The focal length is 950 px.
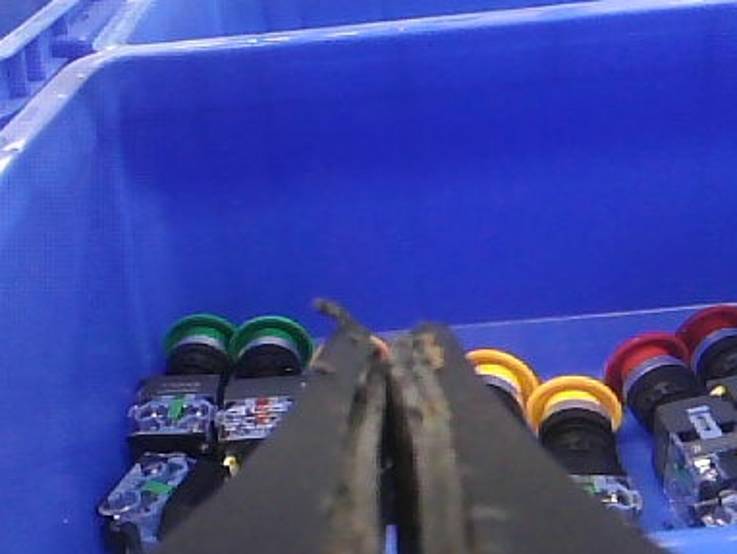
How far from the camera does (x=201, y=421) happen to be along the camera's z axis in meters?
0.39

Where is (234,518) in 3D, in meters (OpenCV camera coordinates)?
(-0.010, 0.017, 0.072)

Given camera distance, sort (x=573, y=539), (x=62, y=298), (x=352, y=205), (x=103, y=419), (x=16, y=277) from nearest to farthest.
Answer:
(x=573, y=539)
(x=16, y=277)
(x=62, y=298)
(x=103, y=419)
(x=352, y=205)

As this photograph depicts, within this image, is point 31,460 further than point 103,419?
No

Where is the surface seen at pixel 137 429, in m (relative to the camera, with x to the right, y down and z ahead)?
(-0.092, 0.060, 0.393)

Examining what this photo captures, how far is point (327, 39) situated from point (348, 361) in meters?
0.33

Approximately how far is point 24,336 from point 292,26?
0.43 metres

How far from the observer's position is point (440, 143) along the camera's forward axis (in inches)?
17.06

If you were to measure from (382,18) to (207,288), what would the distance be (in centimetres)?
30.8

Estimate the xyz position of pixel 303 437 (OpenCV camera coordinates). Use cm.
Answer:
(-0.6, 1.4, 8.4)

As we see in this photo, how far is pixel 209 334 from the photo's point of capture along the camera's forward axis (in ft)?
1.44

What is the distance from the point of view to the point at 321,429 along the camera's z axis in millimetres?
86

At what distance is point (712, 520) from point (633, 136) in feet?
0.58

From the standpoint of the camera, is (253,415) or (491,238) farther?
(491,238)

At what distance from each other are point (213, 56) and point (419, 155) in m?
0.10

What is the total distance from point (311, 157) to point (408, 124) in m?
0.05

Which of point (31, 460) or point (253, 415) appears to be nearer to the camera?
point (31, 460)

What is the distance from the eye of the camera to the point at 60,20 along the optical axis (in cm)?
52.4

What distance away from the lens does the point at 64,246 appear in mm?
353

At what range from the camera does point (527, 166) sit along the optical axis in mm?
440

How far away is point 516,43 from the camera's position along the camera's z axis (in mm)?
411

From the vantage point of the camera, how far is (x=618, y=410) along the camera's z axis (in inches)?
15.45

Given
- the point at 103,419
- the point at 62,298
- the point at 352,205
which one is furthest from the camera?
the point at 352,205
